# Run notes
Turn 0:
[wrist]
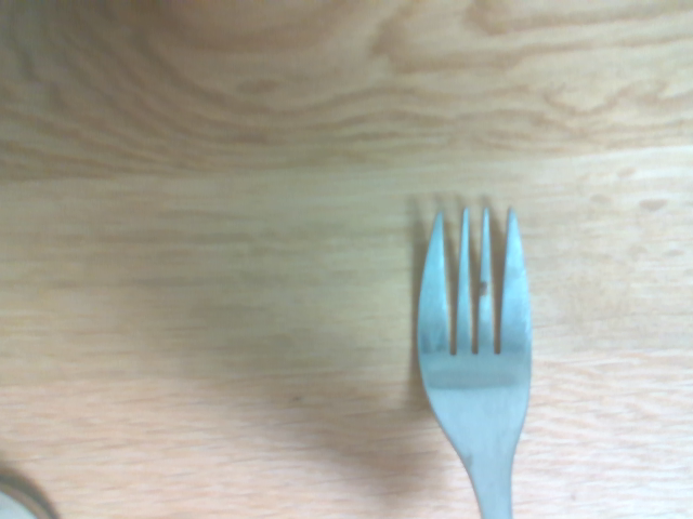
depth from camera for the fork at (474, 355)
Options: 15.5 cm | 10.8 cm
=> 15.5 cm
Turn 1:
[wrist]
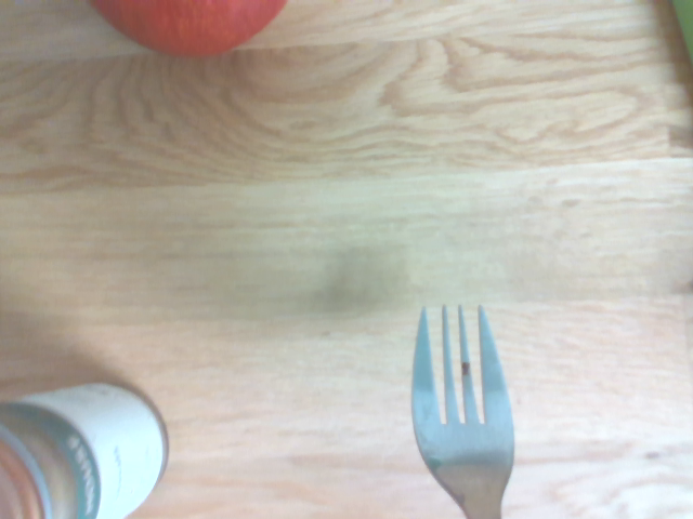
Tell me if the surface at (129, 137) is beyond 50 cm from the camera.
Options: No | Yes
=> No
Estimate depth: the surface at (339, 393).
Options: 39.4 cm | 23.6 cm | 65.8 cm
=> 23.6 cm
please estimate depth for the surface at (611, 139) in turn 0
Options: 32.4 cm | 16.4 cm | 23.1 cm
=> 16.4 cm
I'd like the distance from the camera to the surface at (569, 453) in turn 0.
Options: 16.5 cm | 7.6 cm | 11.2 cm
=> 16.5 cm
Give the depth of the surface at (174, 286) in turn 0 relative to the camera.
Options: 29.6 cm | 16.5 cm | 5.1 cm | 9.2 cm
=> 16.5 cm
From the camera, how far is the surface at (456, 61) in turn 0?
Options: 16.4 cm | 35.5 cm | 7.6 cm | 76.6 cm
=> 16.4 cm
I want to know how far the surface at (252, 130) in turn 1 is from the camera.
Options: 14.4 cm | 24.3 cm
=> 24.3 cm
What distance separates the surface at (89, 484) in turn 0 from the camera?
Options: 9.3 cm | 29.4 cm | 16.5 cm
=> 16.5 cm
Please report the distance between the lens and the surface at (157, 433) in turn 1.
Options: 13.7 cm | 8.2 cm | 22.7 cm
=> 22.7 cm
